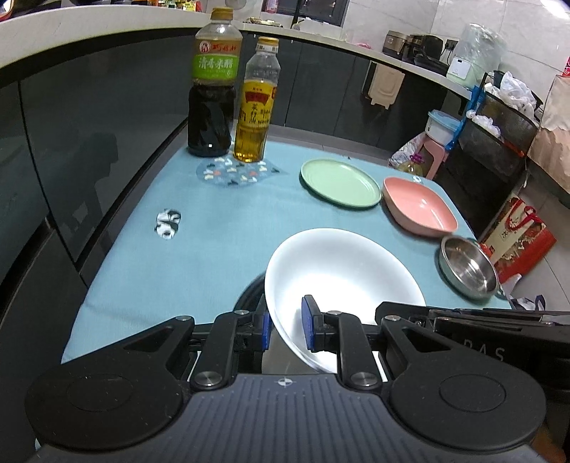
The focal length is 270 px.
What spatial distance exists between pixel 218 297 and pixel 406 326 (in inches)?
7.97

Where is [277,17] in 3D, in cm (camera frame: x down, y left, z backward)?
(-170.5, 5.4, -154.2)

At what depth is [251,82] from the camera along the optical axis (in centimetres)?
35.9

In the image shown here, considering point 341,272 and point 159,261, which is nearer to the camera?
point 341,272

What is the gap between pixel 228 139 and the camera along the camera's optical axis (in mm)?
443

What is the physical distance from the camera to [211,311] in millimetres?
243

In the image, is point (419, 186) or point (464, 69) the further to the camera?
point (464, 69)

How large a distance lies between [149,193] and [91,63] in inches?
9.07

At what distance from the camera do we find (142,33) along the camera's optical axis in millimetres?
339

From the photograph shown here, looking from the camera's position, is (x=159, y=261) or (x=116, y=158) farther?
(x=116, y=158)

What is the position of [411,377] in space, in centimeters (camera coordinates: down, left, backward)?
(3.6, -3.3, -5.6)

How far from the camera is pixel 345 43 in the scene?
1276 millimetres

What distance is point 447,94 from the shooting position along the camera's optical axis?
1.44m

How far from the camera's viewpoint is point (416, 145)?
1379 millimetres

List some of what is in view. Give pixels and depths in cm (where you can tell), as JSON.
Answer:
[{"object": "white bowl", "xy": [341, 281], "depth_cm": 18.3}, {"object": "red gift bag", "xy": [516, 242]}, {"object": "pink square dish", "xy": [420, 207], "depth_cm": 46.0}, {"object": "patterned mat", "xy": [231, 173], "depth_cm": 42.0}, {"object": "table", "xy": [213, 228], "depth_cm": 32.3}, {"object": "green plate", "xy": [340, 182], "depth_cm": 45.9}]

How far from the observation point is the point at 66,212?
0.965 ft

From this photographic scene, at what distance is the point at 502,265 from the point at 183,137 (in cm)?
134.4

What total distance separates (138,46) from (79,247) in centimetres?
38.4
